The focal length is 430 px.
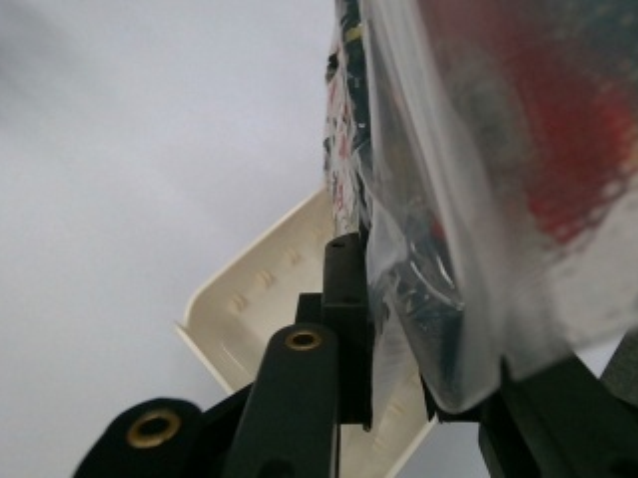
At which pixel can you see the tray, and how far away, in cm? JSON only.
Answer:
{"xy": [258, 289], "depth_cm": 31.4}

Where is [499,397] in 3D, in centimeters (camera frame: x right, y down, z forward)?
(2.9, 2.6, 6.8)

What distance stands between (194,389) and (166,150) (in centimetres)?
19.9

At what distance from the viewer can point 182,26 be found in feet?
1.46

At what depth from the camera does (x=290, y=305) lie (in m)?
0.31

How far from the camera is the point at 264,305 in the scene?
0.31 m

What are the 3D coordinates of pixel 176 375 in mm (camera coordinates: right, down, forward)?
(-94, 91, 295)

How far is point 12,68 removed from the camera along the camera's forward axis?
16.18 inches

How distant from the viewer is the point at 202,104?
0.40 metres

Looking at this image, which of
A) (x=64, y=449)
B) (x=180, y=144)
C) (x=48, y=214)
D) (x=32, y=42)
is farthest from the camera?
(x=32, y=42)

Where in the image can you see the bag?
[487,200]

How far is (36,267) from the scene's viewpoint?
0.33m

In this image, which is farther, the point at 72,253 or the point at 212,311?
the point at 72,253

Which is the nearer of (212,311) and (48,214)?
(212,311)

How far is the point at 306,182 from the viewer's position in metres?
0.36

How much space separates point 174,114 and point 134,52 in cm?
8.9

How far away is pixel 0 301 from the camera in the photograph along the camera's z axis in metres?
0.32

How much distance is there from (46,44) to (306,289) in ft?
1.14

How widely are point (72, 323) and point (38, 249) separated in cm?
6.6
